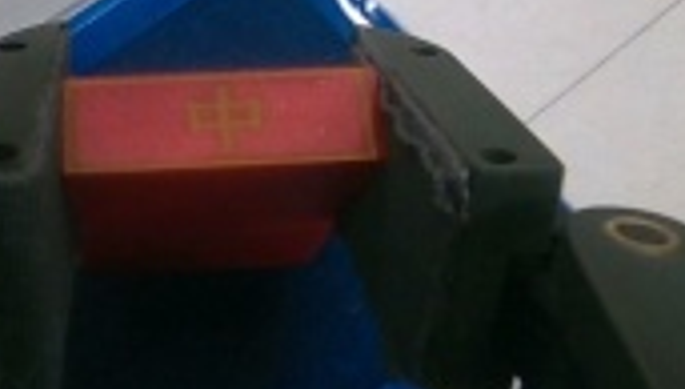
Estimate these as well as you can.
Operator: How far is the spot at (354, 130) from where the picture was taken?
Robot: I'd say 101 mm.
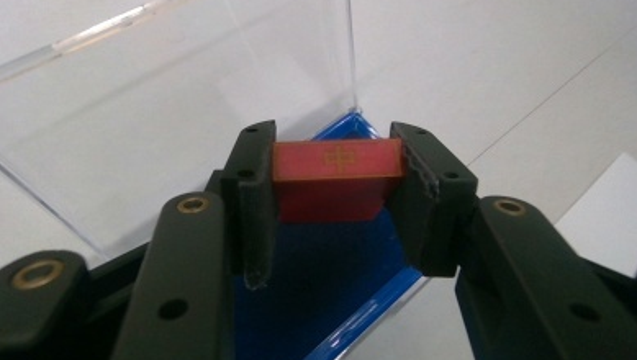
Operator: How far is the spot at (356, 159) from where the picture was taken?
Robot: I'd say 100 mm.
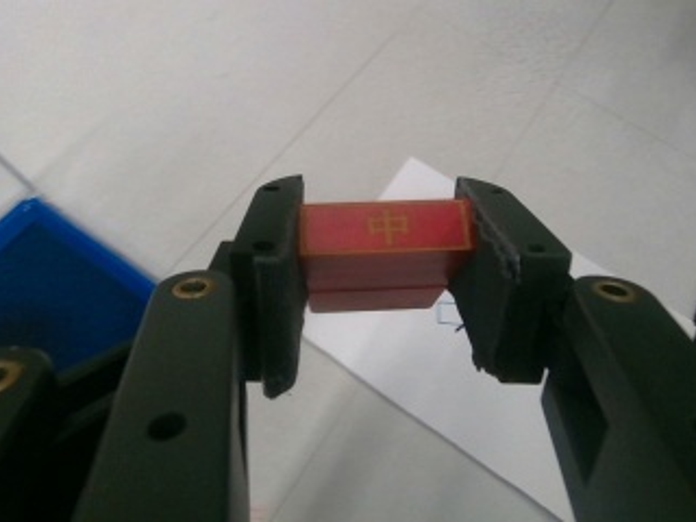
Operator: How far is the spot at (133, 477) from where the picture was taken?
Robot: I'd say 47 mm.
